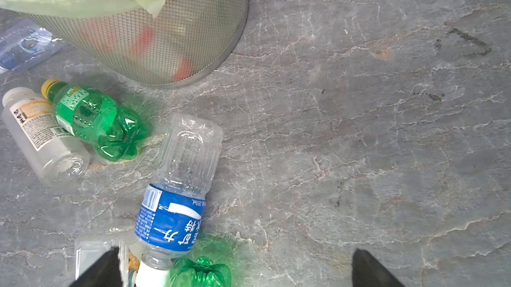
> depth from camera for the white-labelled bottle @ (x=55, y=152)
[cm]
About 31.7 centimeters
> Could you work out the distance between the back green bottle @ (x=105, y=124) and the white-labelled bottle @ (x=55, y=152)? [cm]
About 7.5 centimeters
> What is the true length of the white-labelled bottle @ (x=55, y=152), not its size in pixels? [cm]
About 15.3 centimeters
